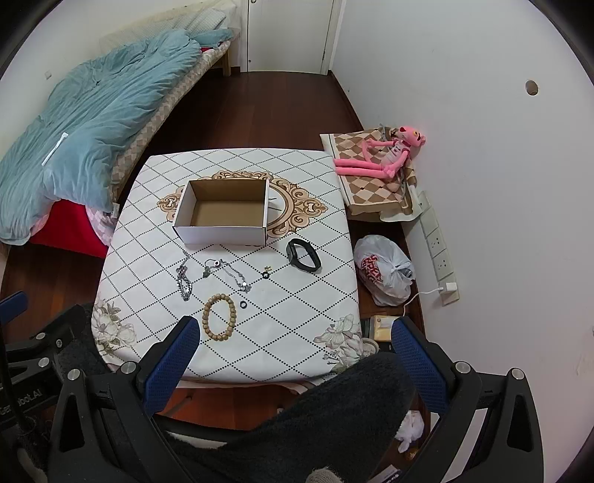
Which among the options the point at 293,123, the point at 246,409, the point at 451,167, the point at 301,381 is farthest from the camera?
the point at 293,123

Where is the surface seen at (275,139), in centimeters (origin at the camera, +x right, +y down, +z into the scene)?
(-12.3, -70.7, 130.4)

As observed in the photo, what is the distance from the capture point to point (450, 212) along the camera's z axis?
0.639 meters

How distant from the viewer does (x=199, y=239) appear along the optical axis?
1.401ft

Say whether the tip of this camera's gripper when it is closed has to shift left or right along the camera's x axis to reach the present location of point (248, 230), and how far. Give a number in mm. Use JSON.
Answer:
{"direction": "left", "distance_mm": 85}

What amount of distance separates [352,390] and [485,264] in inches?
20.82

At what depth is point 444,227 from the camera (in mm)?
676

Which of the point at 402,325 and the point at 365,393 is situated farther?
the point at 365,393

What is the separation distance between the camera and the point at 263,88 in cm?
165.9

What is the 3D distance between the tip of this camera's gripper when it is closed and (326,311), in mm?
299

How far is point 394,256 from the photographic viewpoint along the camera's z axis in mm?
804

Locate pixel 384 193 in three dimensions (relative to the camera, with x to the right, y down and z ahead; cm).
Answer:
(36.2, -23.7, 85.7)

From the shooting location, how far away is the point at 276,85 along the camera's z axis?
1.706 m

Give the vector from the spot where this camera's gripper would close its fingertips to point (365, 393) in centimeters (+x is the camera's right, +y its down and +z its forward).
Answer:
(10.3, 17.4, 15.5)

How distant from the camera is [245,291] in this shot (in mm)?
416

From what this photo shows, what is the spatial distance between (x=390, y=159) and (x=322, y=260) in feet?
2.073

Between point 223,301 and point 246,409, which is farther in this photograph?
point 246,409

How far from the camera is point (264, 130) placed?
1.338 m

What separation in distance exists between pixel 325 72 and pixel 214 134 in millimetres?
1579

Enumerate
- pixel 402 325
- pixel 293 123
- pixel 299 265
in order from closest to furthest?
1. pixel 402 325
2. pixel 299 265
3. pixel 293 123

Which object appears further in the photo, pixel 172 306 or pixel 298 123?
pixel 298 123

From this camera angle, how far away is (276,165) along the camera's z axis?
1.870 ft

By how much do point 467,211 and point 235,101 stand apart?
1775 mm

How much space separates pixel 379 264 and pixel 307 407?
0.578m

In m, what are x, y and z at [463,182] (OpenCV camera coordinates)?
(0.536, -0.223, 0.563)

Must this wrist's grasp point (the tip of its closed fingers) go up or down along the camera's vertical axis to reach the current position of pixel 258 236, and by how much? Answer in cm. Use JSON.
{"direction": "up", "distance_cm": 6.7}

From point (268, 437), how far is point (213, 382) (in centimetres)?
14.6
